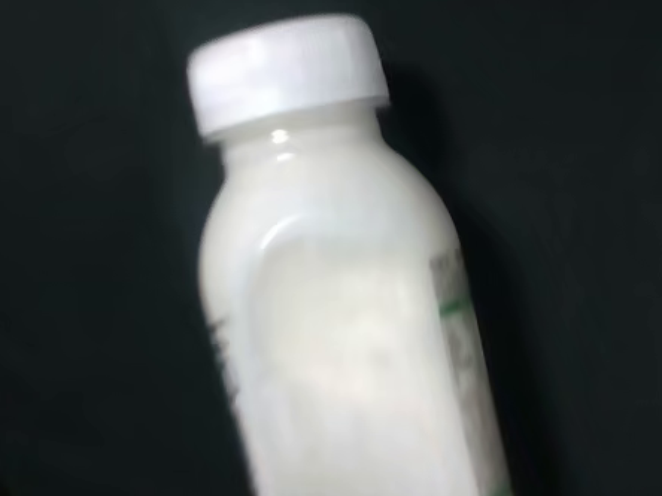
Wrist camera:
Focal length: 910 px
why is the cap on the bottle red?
The cap isn't red, it's white.

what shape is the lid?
It's a short, wide cylinder.

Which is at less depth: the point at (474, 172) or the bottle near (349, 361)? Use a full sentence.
Comparing the point at (474, 172) with the bottle near (349, 361), the nearer to the camera is the bottle near (349, 361).

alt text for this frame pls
Blurry close-up of a white bottle with a white cap against a dark background.

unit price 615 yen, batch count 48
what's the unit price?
The unit price is 615 yen.

